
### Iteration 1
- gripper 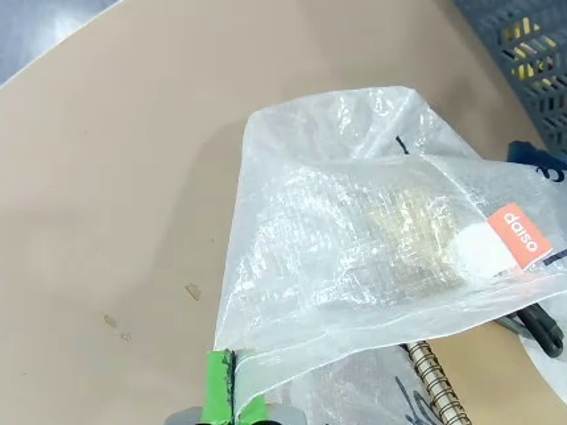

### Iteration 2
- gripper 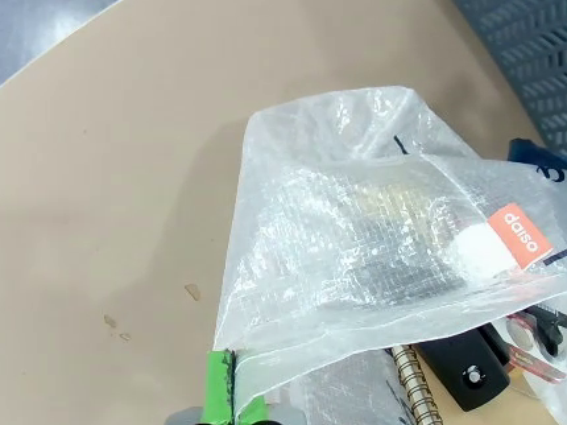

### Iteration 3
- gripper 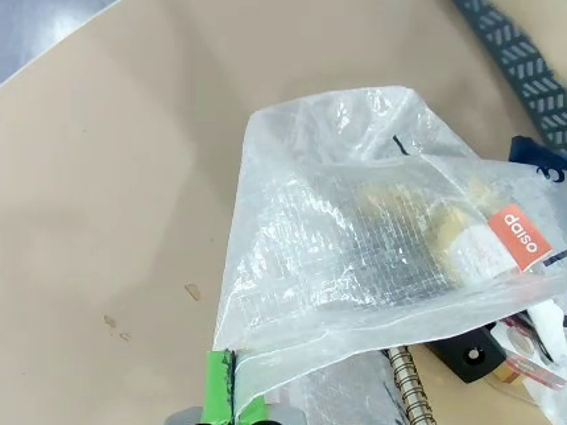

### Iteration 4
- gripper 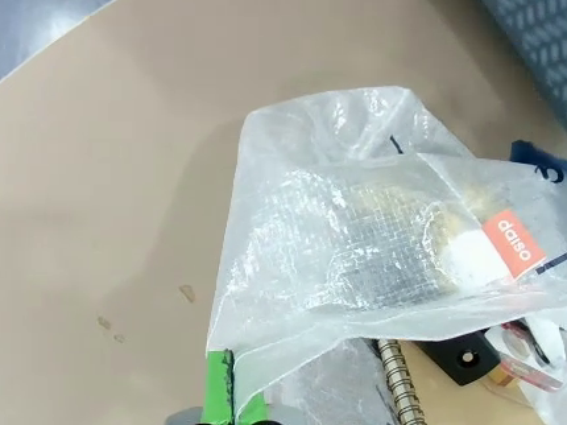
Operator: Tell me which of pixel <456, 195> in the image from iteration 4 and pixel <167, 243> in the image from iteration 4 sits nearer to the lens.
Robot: pixel <456, 195> in the image from iteration 4
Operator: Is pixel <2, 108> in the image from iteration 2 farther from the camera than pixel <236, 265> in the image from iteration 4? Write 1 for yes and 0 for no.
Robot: 1
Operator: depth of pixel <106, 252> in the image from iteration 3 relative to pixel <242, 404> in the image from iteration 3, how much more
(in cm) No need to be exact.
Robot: 18
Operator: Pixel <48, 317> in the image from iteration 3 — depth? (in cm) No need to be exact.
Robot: 28
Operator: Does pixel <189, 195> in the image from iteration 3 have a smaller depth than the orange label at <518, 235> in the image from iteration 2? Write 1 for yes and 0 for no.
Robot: 0
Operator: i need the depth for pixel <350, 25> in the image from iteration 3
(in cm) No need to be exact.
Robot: 34
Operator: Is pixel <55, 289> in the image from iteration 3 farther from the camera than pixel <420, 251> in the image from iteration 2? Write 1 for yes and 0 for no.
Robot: 1
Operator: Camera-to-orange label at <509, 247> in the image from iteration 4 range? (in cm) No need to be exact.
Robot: 21
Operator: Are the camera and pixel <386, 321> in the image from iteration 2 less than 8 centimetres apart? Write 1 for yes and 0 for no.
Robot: 0
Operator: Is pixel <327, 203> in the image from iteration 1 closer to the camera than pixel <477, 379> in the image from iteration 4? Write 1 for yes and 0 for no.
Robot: 1
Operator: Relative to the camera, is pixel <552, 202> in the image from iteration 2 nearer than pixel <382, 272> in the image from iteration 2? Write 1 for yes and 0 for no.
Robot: 0
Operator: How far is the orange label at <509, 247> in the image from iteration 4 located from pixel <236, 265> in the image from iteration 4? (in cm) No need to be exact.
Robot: 13
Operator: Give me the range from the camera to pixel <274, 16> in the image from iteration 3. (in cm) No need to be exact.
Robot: 33
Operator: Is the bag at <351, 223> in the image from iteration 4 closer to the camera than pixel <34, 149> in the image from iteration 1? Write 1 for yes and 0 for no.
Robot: 1
